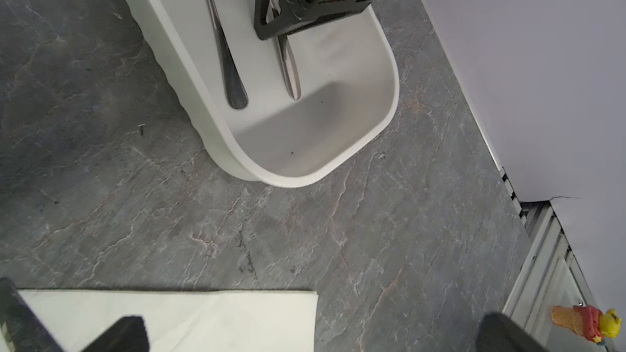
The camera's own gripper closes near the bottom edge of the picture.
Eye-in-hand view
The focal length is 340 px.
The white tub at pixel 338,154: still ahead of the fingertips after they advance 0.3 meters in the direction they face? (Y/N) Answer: N
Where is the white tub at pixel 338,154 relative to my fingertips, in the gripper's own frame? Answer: It's 2.5 centimeters right, 2.1 centimeters down and 14.0 centimeters forward.
